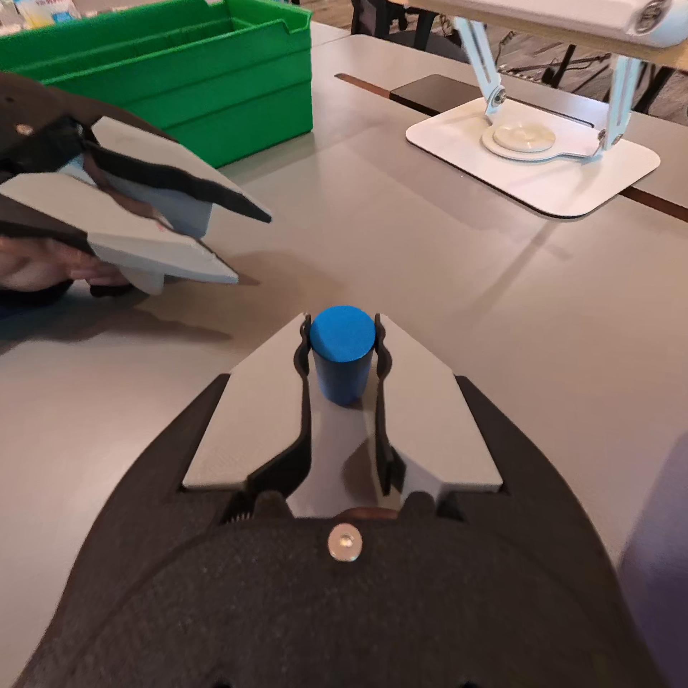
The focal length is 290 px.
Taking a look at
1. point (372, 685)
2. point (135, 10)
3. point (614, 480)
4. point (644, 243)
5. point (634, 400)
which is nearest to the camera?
point (372, 685)

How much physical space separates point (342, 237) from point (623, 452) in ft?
0.791

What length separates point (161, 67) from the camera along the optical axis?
0.248 meters

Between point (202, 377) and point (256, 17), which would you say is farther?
point (256, 17)

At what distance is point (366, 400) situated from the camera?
0.179 metres

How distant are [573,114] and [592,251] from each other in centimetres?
25.6

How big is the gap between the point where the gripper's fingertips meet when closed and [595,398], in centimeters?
15.8

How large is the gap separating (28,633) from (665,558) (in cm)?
29.0

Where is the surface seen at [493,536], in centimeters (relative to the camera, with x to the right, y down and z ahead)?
(2.6, 3.4, 5.1)

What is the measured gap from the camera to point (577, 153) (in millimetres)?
294

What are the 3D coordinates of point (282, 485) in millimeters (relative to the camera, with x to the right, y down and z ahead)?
(-15, 35, 71)

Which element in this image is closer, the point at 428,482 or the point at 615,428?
the point at 428,482

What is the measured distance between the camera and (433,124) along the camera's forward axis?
14.02 inches

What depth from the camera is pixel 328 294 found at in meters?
0.226

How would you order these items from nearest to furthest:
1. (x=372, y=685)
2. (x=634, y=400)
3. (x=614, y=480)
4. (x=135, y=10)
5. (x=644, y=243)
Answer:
(x=372, y=685) < (x=614, y=480) < (x=634, y=400) < (x=644, y=243) < (x=135, y=10)

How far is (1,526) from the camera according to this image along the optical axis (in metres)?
0.153

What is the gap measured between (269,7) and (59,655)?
52.0cm

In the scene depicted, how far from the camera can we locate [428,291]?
0.223 metres

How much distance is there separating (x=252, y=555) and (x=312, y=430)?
4.88 inches

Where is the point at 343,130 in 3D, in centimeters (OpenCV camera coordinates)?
(0.0, -27.4, 37.0)

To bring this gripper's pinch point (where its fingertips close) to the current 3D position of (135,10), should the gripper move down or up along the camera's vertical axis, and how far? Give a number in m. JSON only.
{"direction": "up", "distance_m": 0.384}

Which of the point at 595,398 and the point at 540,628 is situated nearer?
the point at 540,628

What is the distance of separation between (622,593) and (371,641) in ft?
0.528

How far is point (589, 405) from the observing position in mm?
170

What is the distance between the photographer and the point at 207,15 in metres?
0.381

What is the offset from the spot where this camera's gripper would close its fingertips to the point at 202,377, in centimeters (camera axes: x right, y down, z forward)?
(-9.4, 3.7, 4.1)

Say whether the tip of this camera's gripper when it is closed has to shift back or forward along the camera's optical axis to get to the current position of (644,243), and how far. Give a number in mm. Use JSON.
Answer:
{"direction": "forward", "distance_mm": 83}
